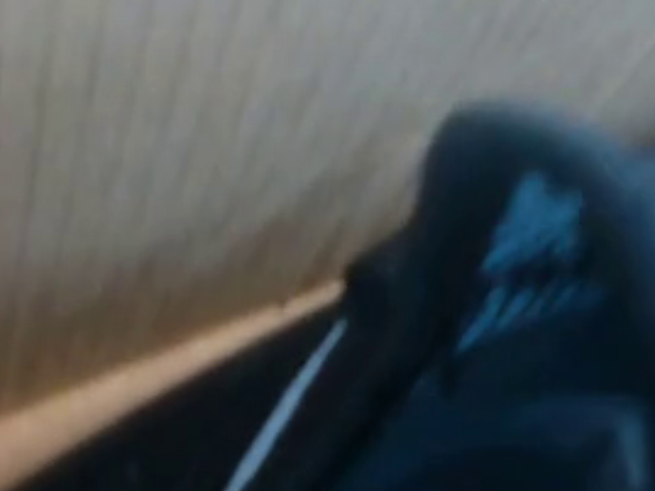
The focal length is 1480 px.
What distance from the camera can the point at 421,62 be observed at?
0.15 m

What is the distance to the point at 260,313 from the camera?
0.21 meters

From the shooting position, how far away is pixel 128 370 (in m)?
0.20

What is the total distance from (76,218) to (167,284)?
3.3 cm

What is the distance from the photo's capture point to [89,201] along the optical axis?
0.469 feet

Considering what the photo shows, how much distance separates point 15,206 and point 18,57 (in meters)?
0.03

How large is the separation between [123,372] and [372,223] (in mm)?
40

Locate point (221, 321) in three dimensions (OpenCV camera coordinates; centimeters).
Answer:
(-1.4, 1.0, 20.1)

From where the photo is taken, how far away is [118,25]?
115 mm

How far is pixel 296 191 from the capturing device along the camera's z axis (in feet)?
0.55

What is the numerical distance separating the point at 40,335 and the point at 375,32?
0.06 meters

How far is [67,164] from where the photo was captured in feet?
0.44

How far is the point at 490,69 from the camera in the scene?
16.3cm

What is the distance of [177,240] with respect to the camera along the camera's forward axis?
0.539 feet

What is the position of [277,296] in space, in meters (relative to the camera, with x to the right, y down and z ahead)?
(-0.007, 0.007, 0.203)

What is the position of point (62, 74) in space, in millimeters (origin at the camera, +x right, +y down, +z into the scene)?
(-21, -13, 118)
